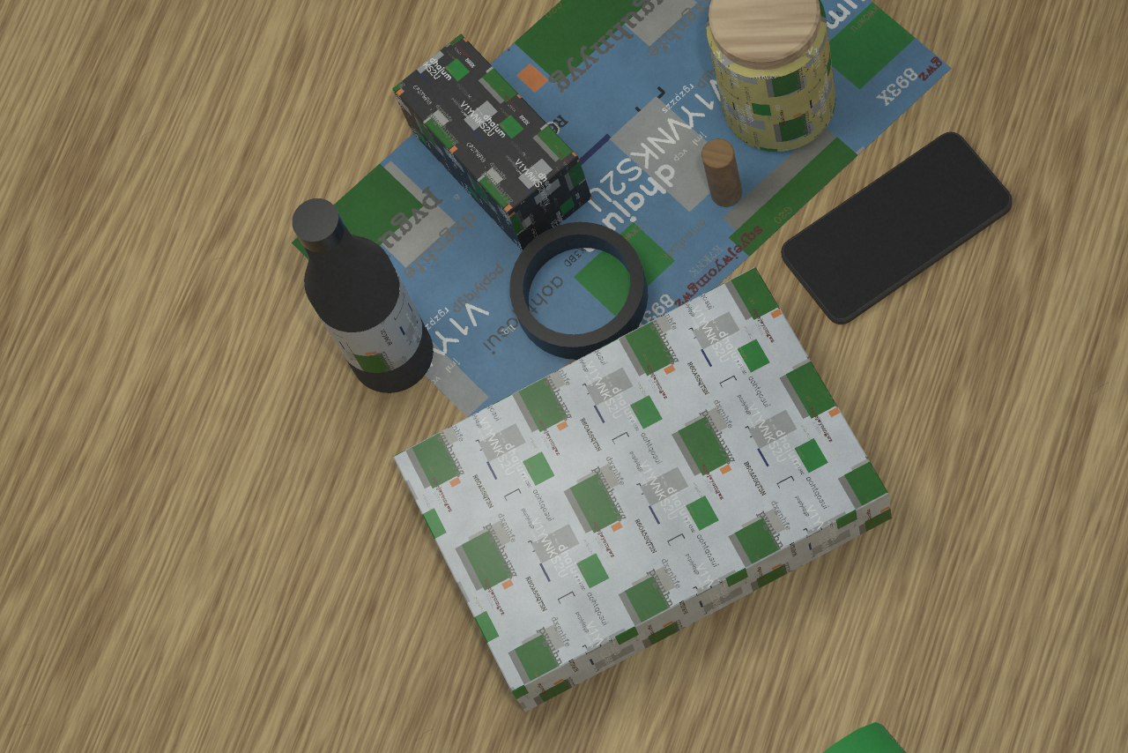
Query: What is the true 3D distance from the box @ column 642, row 488 to the jar @ column 772, row 70, in feet? Leave out the unit.
Result: 1.0
Query: depth from camera for the jar @ column 772, row 70
(Unit: feet) Leave out the unit.
Result: 5.9
Query: How far into the scene is the box @ column 642, row 488, counting from the camera, in feet? Leave out the unit.
Result: 5.8
Query: For the log: distance between the point at column 980, row 584 and the point at column 416, row 470, in feet? Leave out the unit.
Result: 1.3
Query: how far away is the point at column 430, row 421 from the point at column 1076, row 5
(Unit: feet) Leave out the unit.
Result: 1.8
Query: So how far away from us is the point at column 430, row 421 in this picture, in feet? Leave out the unit.
Result: 6.1
